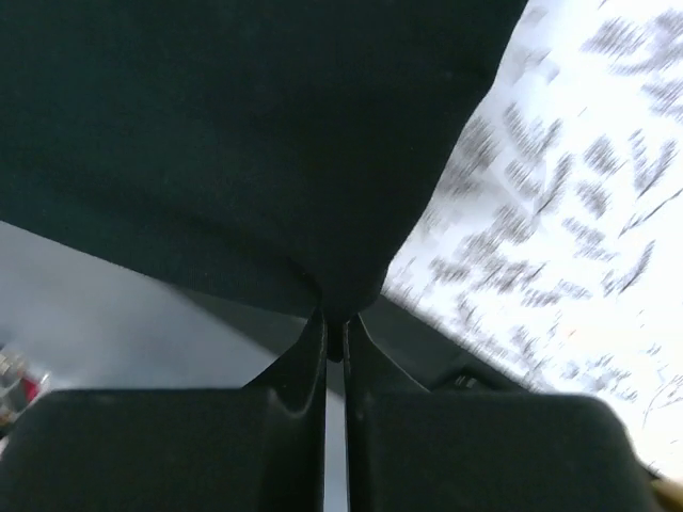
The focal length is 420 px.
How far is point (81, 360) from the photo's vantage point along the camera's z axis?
48.1 cm

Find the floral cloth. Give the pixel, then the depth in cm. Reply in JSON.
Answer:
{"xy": [576, 181], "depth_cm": 15.2}

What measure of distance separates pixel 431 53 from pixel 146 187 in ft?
0.504

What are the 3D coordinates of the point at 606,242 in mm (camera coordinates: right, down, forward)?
(103, -7, 162)

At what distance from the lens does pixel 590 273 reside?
17.3 centimetres

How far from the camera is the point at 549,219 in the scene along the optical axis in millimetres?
164

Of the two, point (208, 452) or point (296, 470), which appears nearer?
point (208, 452)

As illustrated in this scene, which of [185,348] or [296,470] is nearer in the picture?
[296,470]

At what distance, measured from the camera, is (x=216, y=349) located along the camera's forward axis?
0.338 m

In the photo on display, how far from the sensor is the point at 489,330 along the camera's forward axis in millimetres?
214

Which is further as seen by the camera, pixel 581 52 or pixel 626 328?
pixel 626 328

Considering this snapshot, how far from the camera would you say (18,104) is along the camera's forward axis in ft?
0.679

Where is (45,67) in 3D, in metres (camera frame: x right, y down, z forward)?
(-0.140, -0.091, 0.196)

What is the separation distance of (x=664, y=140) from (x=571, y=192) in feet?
0.103

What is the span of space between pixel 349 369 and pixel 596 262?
13.0 centimetres

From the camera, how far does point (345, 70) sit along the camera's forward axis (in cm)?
15.4

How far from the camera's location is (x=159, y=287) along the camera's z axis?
0.310 m

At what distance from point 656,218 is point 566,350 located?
0.080 meters
